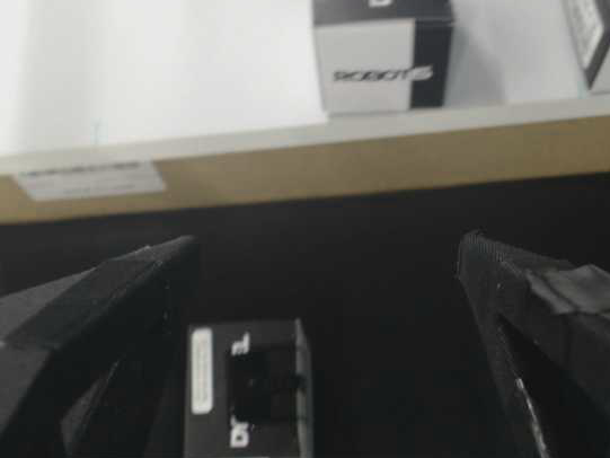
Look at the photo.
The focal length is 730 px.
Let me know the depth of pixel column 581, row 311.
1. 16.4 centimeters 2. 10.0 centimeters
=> 2
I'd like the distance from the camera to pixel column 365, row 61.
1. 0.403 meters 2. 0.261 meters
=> 2
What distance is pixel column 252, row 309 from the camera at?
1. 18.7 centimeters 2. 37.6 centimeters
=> 2
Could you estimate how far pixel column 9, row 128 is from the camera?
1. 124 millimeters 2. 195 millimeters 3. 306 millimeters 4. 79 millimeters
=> 3
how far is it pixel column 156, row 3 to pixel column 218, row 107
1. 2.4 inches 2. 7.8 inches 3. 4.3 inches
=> 1
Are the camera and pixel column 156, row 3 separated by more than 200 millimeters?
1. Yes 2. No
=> 1
